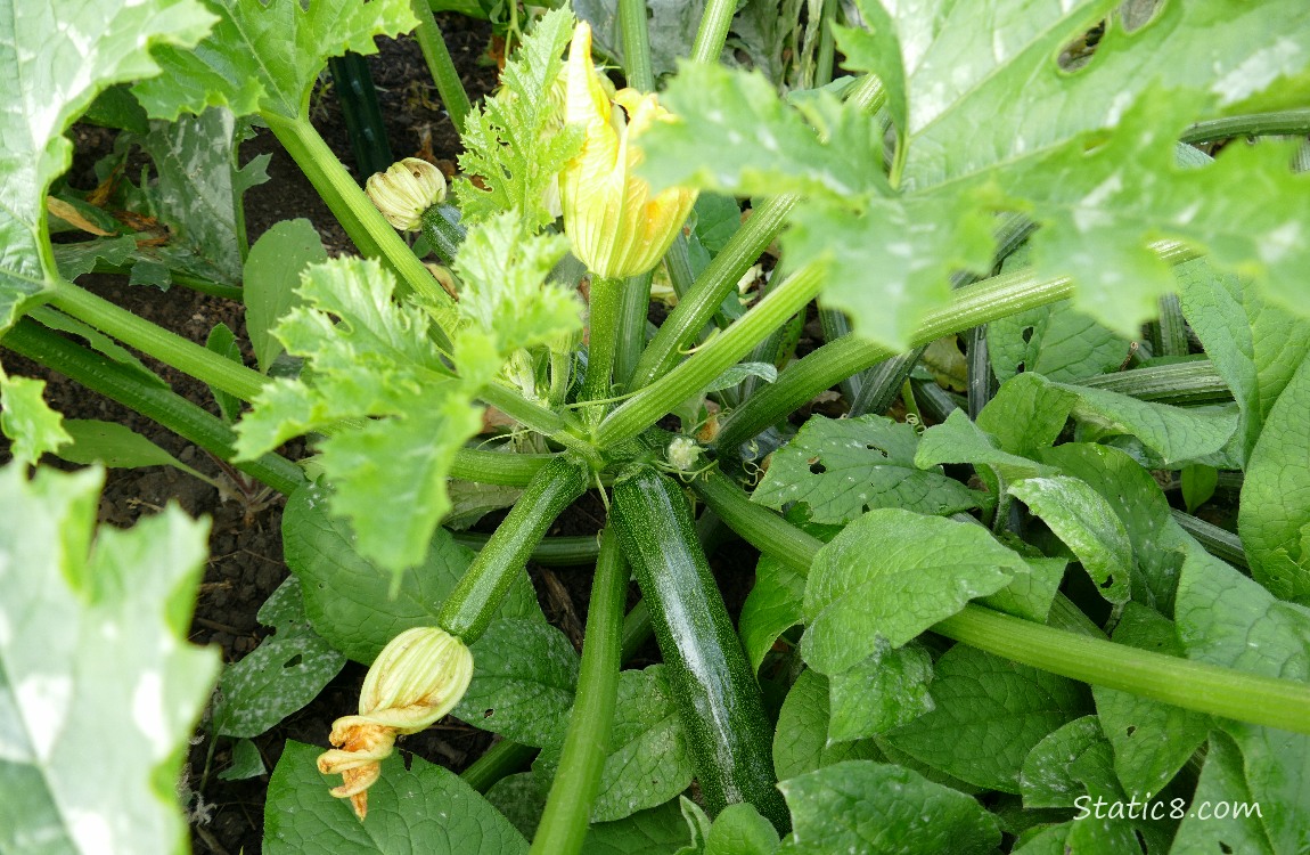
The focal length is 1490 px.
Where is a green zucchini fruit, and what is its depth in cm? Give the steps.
Pixel: (697, 646)
Endpoints: (635, 465), (778, 830)
Size in pixels = sqrt((778 - 635)**2 + (830 - 465)**2) = 392 px
Physical size ~ 18.7 cm
Depth = focal length * physical size / size in pixels = 1490 * 18.7 / 392 = 71.1 cm
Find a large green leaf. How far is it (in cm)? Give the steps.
Pixel: (366, 392)
Endpoints: (326, 263), (416, 563)
Size in pixels = sqrt((416 - 326)**2 + (563 - 263)**2) = 313 px
Physical size ~ 11.4 cm
Depth = focal length * physical size / size in pixels = 1490 * 11.4 / 313 = 54.3 cm
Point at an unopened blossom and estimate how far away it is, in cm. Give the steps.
Pixel: (610, 176)
Endpoints: (583, 21), (633, 273)
Size in pixels = sqrt((633 - 583)**2 + (273 - 21)**2) = 257 px
Physical size ~ 10.8 cm
Depth = focal length * physical size / size in pixels = 1490 * 10.8 / 257 = 62.6 cm
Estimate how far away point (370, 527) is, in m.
0.489
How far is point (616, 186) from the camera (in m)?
0.620
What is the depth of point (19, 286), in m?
0.643
